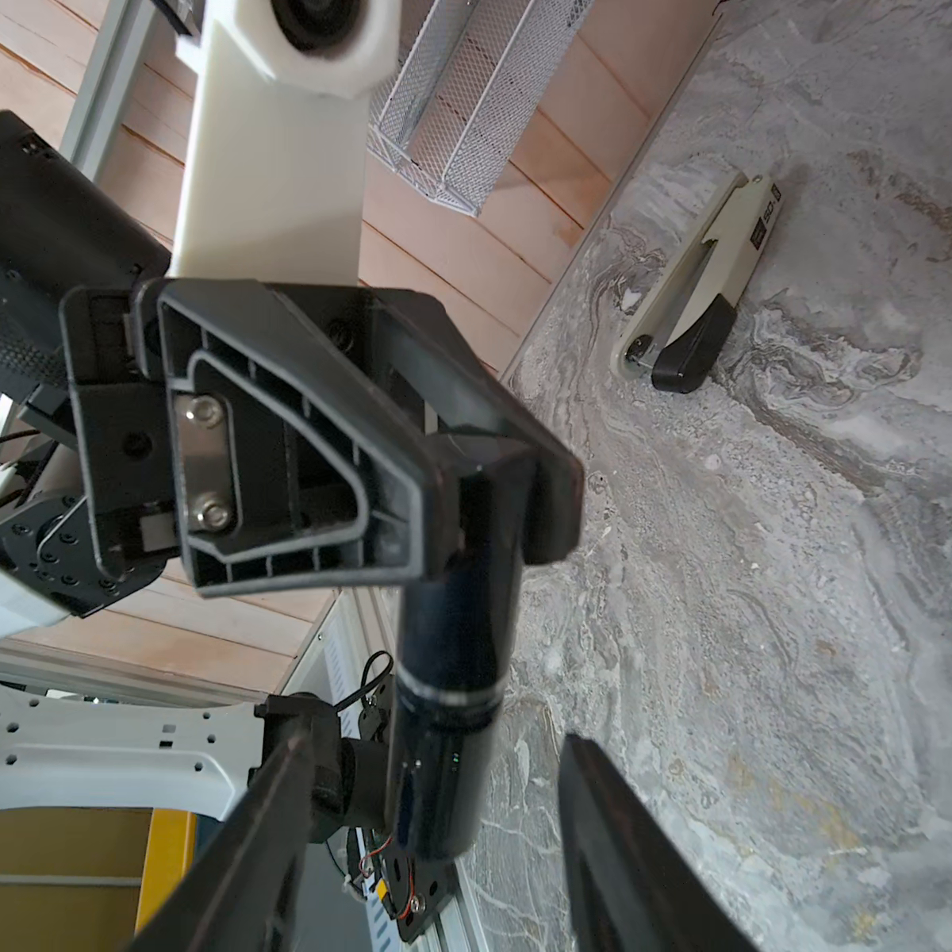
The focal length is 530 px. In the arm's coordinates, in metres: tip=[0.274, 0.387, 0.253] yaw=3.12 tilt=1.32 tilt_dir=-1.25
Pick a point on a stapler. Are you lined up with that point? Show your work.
Stapler: pixel (697, 305)
Where the gripper would land if lowered vertically: (949, 869)
Offset right in the picture ≈ 0.015 m, after correcting for the viewing angle (in raw pixels, the point is left of the landing spot)
Offset up in the picture ≈ 0.292 m
Picture right, in the arm's axes = (cos(yaw), sin(yaw)) = (cos(3.12), sin(3.12)) = (-1.000, 0.022)
Picture up, in the arm's axes = (-sin(yaw), cos(yaw)) = (-0.022, -1.000)
Move = offset right × picture right + offset up × picture up = 0.015 × (-1.000, 0.022) + 0.292 × (-0.022, -1.000) = (-0.021, -0.292) m
New position = tip + move = (0.274, 0.387) + (-0.021, -0.292) = (0.253, 0.095) m
Length of the move = √((-0.021)² + (-0.292)²) = 0.293 m
Lined up (within 0.02 m)? 0.293 ≥ 0.02, so no
